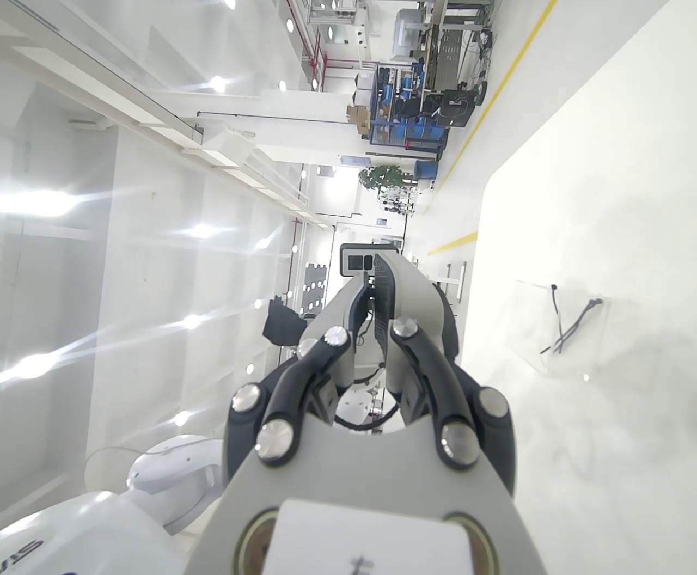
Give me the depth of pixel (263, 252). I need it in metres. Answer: 9.747 metres.
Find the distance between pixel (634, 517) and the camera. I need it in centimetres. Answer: 18.4 centimetres.
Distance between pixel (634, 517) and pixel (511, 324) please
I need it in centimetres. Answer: 24.2 centimetres.
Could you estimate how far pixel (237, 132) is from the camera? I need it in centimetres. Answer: 616.1 centimetres.
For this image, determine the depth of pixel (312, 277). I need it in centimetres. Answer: 1004.5 centimetres.
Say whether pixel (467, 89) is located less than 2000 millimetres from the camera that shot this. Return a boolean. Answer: False
